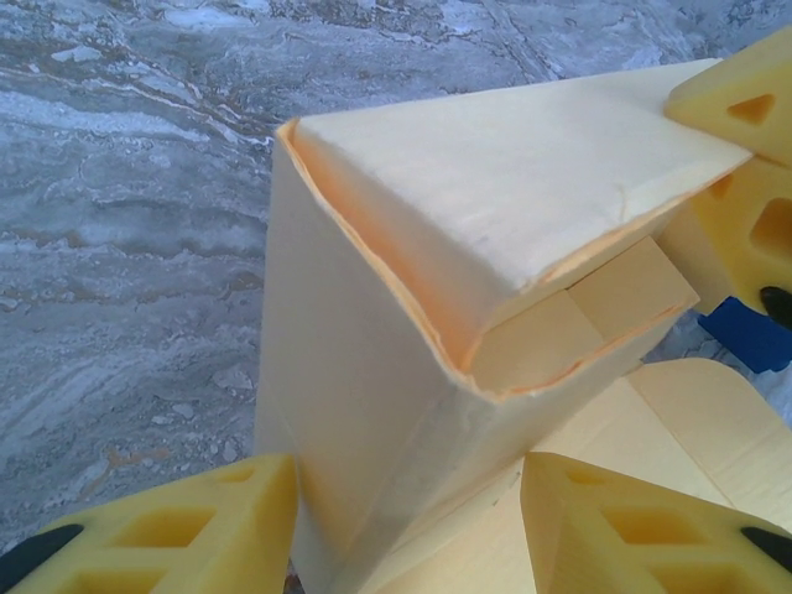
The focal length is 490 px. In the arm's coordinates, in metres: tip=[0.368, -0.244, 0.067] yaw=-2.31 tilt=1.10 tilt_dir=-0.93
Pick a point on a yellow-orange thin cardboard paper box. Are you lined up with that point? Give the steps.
Yellow-orange thin cardboard paper box: pixel (494, 187)
Spot straight below the gripper: (343, 527)
Error right in the picture ≈ -0.010 m (measured parallel to the ground, though from here the point appears right of the landing spot)
Error up in the picture ≈ 0.018 m
Picture right, in the arm's axes = (cos(yaw), sin(yaw)) = (cos(-2.31), sin(-2.31)) = (-0.674, -0.739)
Picture up, in the arm's axes = (-sin(yaw), cos(yaw)) = (0.739, -0.674)
Move = error right · picture right + error up · picture up = -0.010 · (-0.674, -0.739) + 0.018 · (0.739, -0.674) = (0.020, -0.005) m
New position = tip + move = (0.368, -0.244) + (0.020, -0.005) = (0.388, -0.249) m
Distance to move = √(0.020² + (-0.005)²) = 0.021 m
Lined up (within 0.02 m)? 0.021 ≥ 0.02, so no
